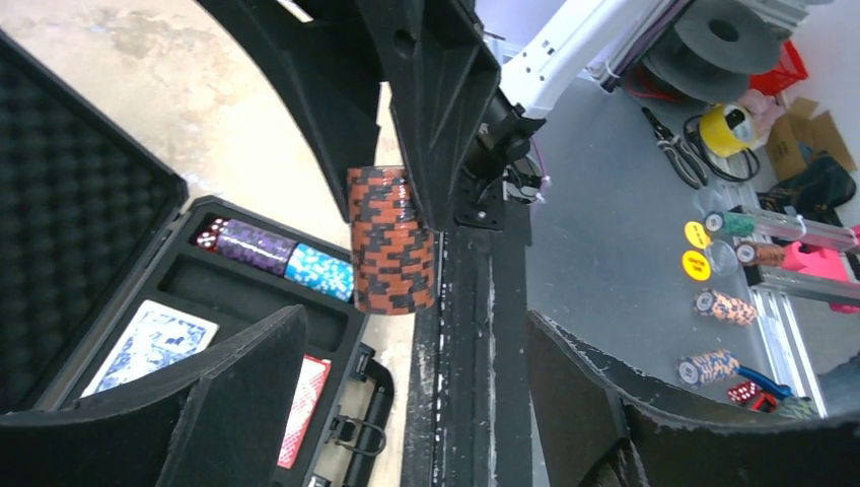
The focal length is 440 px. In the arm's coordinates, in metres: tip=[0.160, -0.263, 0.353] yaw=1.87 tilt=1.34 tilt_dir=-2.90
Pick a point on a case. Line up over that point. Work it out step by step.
Case: at (99, 254)
Going straight down, the gripper lands at: (343, 420)
Error right in the picture ~ -0.229 m
Error up in the picture ~ 0.127 m
Picture right, in the arm's axes = (cos(yaw), sin(yaw)) = (cos(1.87), sin(1.87)) = (-0.295, 0.956)
Picture up, in the arm's axes = (-sin(yaw), cos(yaw)) = (-0.956, -0.295)
Move = error right * picture right + error up * picture up = -0.229 * (-0.295, 0.956) + 0.127 * (-0.956, -0.295) = (-0.054, -0.256) m
Target = tip + move = (0.160, -0.263) + (-0.054, -0.256) = (0.106, -0.519) m
Distance to move = sqrt((-0.054)**2 + (-0.256)**2) = 0.262 m
Already lined up (within 0.02 m)? 0.262 >= 0.02, so no
